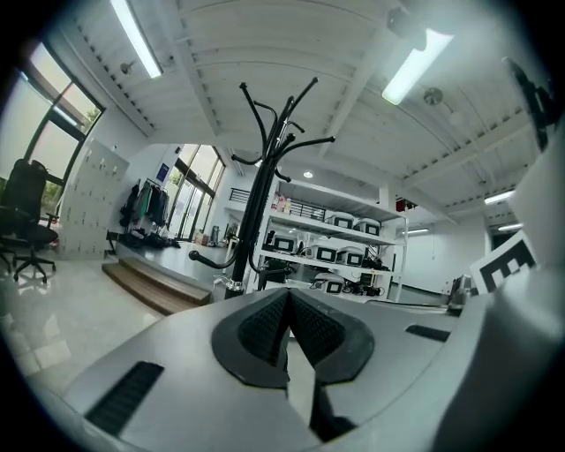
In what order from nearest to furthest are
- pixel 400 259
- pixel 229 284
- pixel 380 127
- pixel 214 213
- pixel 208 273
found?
pixel 229 284
pixel 380 127
pixel 208 273
pixel 400 259
pixel 214 213

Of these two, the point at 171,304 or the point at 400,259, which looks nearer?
the point at 171,304

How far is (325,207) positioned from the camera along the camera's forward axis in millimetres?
2049

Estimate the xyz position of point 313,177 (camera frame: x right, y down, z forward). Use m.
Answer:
(1.422, -2.361, 6.360)

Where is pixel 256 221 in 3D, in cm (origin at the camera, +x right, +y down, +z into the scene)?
(-7.9, -1.0, 35.6)

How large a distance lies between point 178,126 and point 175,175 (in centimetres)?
221.4

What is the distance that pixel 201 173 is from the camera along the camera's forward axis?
4.896 metres

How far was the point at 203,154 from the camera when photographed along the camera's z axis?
4597 mm

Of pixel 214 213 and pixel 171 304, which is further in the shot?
pixel 214 213

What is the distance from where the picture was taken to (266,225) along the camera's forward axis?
133.8cm

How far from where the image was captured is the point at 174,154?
284.5 centimetres

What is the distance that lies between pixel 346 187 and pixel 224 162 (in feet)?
21.573

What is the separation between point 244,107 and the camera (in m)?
1.499

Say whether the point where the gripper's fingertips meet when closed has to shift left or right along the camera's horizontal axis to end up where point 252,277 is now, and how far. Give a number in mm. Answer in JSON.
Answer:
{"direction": "left", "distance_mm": 325}

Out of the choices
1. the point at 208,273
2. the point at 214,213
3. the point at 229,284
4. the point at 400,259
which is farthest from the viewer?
the point at 214,213

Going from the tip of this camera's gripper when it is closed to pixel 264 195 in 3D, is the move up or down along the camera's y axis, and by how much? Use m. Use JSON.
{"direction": "up", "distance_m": 0.136}

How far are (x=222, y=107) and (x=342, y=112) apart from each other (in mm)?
1721

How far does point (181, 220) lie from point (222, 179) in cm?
340.9

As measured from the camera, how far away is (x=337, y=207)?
1.916 m

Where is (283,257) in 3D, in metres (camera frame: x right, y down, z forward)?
(-0.016, 0.329, 1.323)

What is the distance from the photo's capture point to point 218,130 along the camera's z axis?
6.364 feet

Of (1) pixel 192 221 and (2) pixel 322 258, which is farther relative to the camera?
(1) pixel 192 221

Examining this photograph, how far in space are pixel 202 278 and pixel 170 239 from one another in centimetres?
270.6

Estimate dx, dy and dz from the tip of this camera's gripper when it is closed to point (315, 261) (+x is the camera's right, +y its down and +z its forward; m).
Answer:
(0.312, 0.336, 1.249)

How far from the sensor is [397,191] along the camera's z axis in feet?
7.079

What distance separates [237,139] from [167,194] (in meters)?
2.333

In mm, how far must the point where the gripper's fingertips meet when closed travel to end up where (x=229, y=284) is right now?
278
